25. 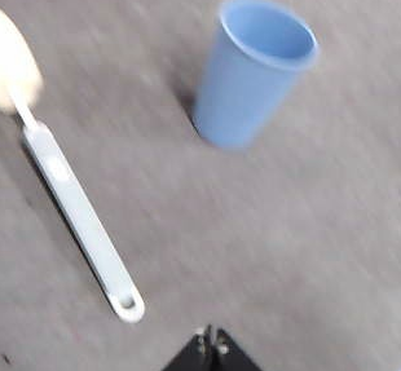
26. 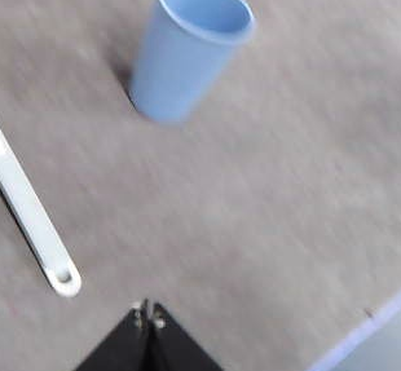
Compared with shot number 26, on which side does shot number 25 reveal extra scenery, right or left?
Left.
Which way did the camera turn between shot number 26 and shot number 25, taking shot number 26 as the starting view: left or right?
Left.
